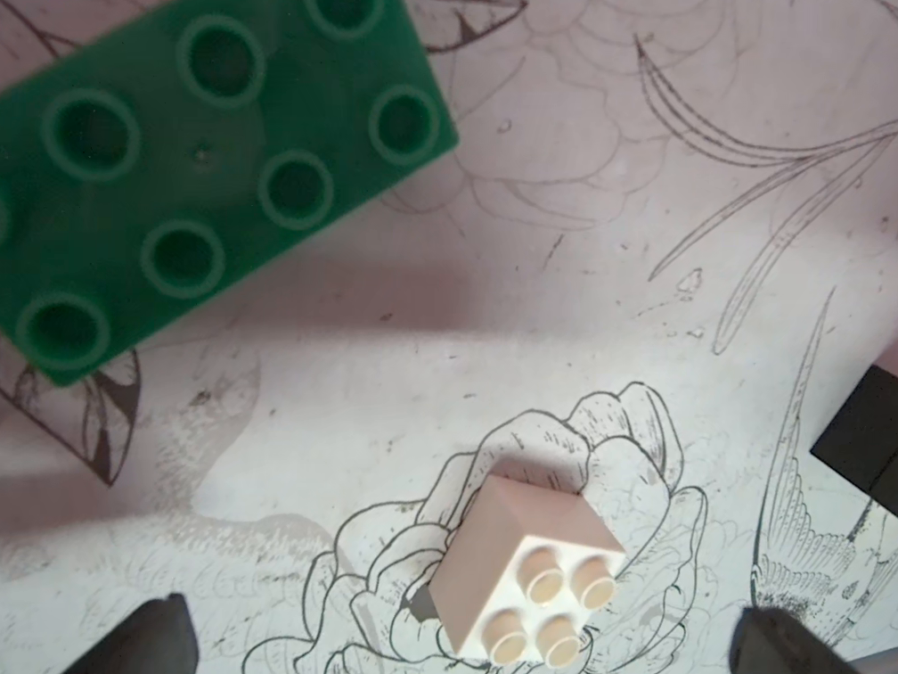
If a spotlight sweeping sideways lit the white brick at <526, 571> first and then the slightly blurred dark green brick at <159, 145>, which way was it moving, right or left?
Left.
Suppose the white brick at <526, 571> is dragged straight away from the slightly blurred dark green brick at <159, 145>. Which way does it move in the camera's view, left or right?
Right.
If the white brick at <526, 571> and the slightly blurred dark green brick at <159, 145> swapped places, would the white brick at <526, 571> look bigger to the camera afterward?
Yes.
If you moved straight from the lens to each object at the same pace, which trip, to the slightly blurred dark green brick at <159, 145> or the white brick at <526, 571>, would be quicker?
The slightly blurred dark green brick.
